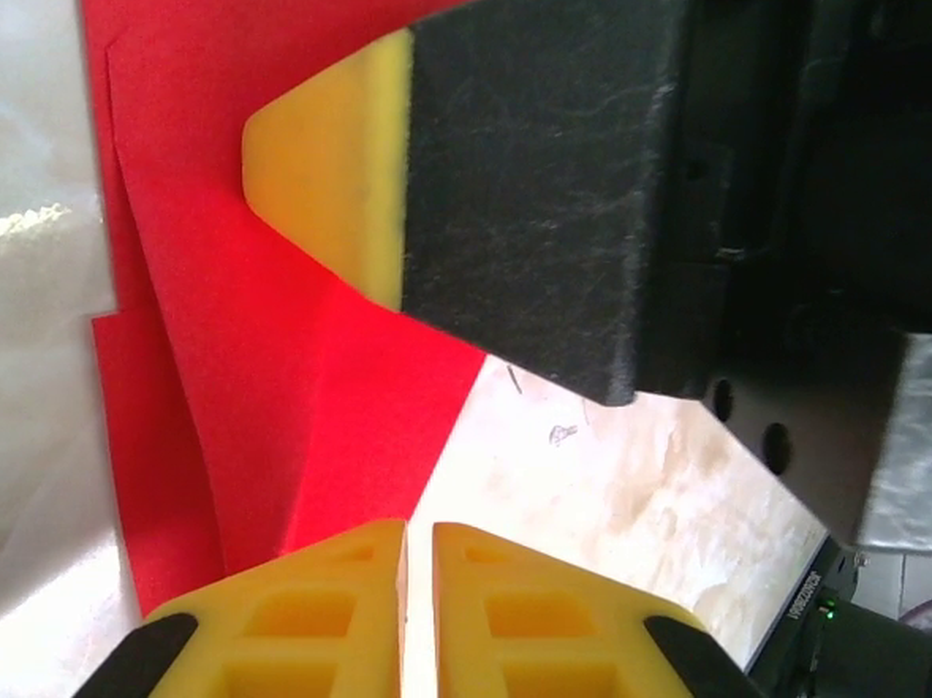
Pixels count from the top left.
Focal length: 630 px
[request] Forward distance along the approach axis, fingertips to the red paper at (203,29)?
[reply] About 4.0 cm, forward only.
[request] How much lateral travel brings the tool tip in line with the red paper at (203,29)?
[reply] It's 3.5 cm to the left.
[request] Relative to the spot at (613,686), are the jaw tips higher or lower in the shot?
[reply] The jaw tips are higher in the shot.
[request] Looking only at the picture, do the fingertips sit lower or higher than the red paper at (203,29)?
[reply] The fingertips are lower in the picture.
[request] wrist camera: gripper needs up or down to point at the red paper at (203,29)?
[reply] Needs to go up.
